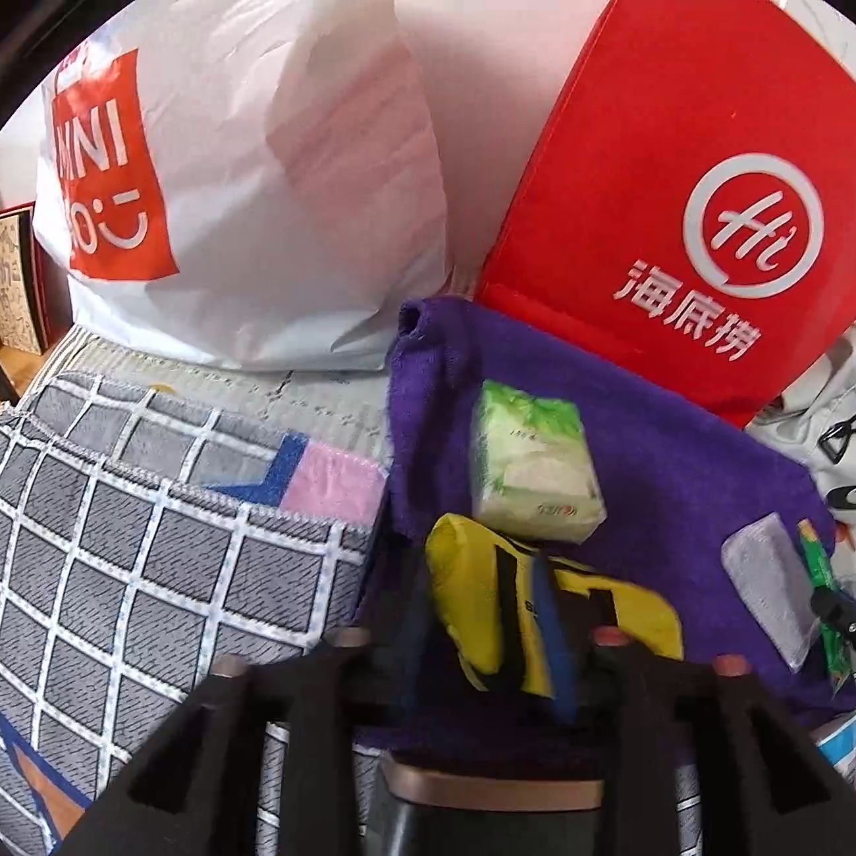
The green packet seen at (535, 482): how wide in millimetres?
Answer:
Something like 55 millimeters.
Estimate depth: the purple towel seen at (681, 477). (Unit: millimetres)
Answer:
243 millimeters from the camera.
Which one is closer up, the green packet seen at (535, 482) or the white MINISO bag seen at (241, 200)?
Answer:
The nearer one is the white MINISO bag.
